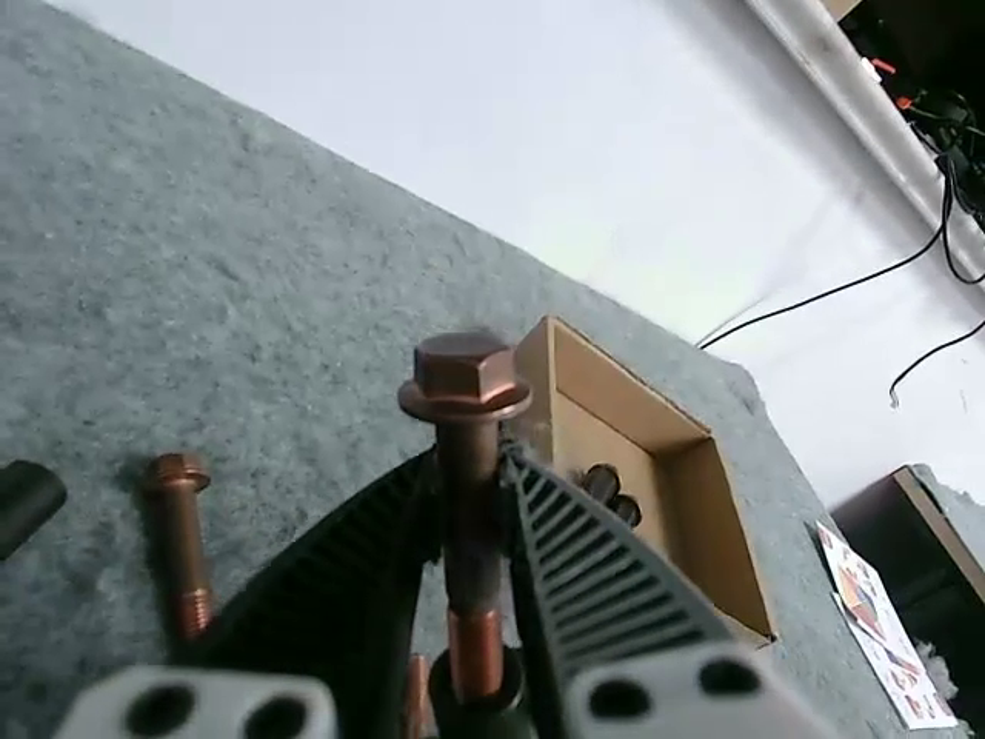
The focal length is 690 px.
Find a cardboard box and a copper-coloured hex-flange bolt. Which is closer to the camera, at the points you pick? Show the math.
Cardboard box: at (593, 414), depth ≈ 44.8 cm
Copper-coloured hex-flange bolt: at (176, 476), depth ≈ 20.6 cm
Comparison: 20.6 < 44.8
Closer: copper-coloured hex-flange bolt
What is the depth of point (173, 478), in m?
0.206
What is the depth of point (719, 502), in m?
0.419
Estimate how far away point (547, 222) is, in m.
0.543
